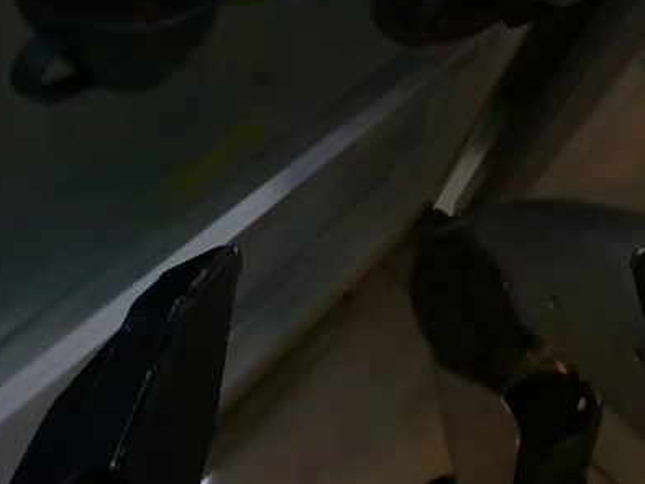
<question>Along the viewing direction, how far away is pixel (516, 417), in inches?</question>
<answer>approx. 14.9 in</answer>
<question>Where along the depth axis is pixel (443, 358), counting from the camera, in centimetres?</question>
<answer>approx. 42.0 cm</answer>
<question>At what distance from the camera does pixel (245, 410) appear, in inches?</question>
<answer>approx. 29.1 in</answer>
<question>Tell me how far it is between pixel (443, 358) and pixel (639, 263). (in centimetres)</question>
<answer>approx. 32.6 cm</answer>
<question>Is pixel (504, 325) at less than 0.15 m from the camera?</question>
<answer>no</answer>
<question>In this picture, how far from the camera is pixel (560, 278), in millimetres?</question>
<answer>approx. 322 mm</answer>
